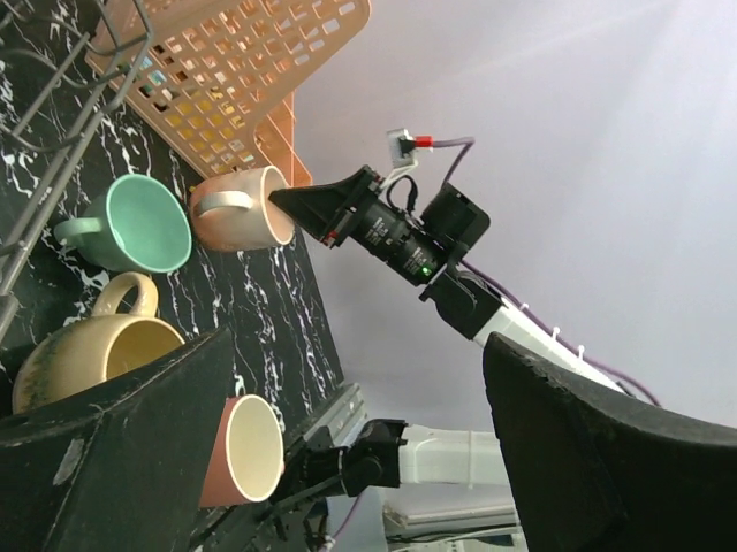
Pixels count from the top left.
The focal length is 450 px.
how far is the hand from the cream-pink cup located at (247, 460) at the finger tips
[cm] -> 28.5 cm
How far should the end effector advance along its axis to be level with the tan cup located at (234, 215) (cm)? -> 27.0 cm
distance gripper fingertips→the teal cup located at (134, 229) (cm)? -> 34.0 cm
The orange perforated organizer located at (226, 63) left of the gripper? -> Yes
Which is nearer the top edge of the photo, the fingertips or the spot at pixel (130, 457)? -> The fingertips
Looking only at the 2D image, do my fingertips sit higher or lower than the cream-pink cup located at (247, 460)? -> Higher
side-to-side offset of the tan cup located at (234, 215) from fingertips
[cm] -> 13.1 cm left
